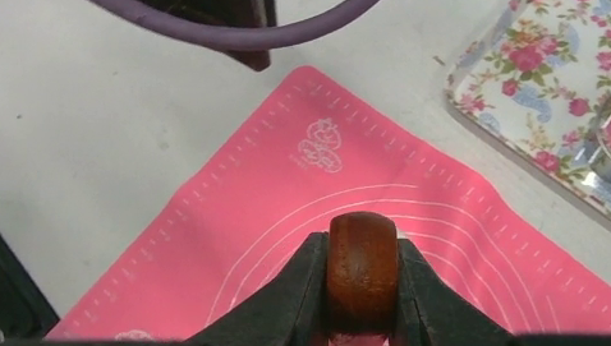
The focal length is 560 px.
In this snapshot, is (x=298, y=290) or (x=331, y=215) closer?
(x=298, y=290)

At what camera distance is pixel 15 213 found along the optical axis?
462 millimetres

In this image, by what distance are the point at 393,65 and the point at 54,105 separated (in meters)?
0.286

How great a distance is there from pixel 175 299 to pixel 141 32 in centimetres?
23.8

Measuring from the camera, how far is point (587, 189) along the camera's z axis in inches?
15.01

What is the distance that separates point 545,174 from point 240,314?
35.2cm

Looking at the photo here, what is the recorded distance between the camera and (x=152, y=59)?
0.490 m

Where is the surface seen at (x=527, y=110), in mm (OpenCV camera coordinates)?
(171, -48, 411)

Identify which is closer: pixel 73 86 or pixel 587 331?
pixel 587 331

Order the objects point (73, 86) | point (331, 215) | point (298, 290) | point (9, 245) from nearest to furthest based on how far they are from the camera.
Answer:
1. point (298, 290)
2. point (331, 215)
3. point (9, 245)
4. point (73, 86)

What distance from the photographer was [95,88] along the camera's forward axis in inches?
19.30

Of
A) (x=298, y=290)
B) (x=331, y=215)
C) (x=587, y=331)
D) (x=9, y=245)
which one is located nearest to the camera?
(x=298, y=290)

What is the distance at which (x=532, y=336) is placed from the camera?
1.28 inches

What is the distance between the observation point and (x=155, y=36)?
0.499 metres

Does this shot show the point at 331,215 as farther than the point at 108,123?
No

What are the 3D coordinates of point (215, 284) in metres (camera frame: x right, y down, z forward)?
(-0.063, 0.080, 0.410)

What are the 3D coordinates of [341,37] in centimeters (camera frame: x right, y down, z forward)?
(3.2, -11.3, 46.5)

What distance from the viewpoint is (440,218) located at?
389 millimetres

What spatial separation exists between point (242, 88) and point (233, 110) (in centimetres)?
2.0

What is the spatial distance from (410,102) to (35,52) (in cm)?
33.3

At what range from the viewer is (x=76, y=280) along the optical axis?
1.418 ft

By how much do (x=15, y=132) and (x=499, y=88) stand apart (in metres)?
0.397

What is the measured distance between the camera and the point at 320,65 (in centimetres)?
45.9
